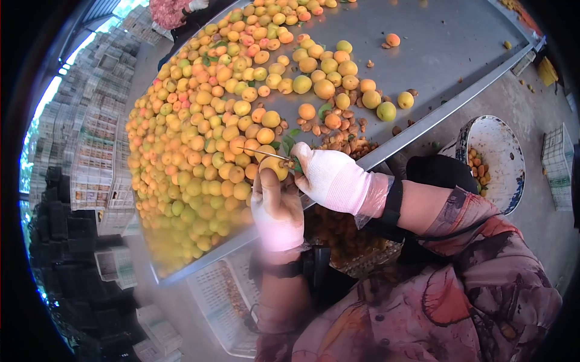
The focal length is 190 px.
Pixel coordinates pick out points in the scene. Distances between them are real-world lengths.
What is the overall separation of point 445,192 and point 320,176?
181 millimetres

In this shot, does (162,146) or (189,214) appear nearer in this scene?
(189,214)

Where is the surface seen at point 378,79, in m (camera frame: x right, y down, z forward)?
(0.184, -0.264, 0.376)

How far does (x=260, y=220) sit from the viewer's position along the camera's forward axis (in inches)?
10.26

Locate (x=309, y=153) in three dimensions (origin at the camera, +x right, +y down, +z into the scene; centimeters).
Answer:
(0.8, -4.3, 24.0)

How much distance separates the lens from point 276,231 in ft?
0.83

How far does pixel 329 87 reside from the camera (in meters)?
0.37

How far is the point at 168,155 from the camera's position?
0.48 meters

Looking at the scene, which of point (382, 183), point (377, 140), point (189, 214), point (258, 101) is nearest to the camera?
point (382, 183)

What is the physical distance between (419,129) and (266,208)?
31.4 centimetres

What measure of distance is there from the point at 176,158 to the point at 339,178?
48.6 cm

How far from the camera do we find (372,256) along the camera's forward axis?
579 millimetres

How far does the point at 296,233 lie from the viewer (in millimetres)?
271

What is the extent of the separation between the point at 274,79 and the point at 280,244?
0.40 metres

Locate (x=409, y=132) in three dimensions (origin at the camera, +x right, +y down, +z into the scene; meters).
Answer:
(0.204, -0.104, 0.305)

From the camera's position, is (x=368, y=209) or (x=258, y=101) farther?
(x=258, y=101)

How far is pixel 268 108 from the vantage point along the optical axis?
1.566 feet

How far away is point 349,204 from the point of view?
0.24 meters

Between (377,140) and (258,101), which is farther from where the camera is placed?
(258,101)

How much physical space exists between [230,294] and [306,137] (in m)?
0.89

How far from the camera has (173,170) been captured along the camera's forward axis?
0.48 meters

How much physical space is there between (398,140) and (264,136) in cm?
28.5

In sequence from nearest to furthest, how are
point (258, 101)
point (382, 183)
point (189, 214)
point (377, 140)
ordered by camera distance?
point (382, 183)
point (377, 140)
point (189, 214)
point (258, 101)
